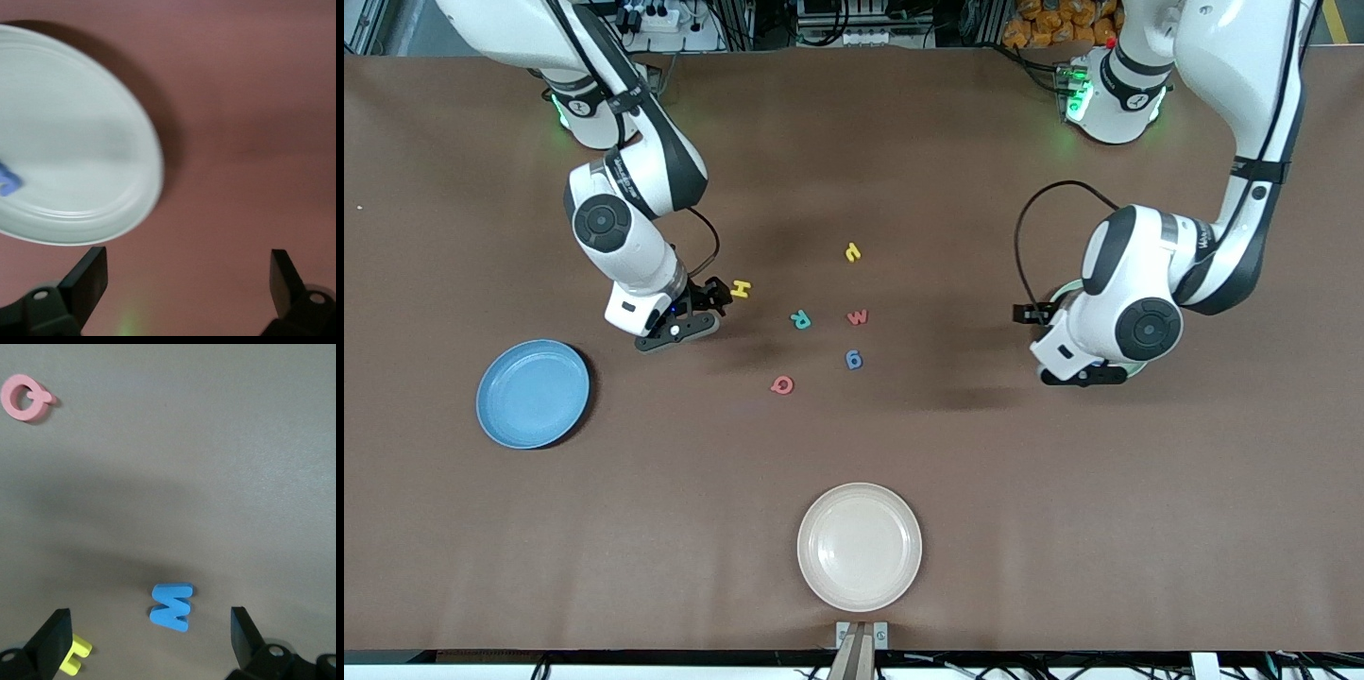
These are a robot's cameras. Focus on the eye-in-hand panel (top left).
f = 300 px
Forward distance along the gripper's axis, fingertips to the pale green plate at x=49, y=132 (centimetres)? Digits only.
8.7
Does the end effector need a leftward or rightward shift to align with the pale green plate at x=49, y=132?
left
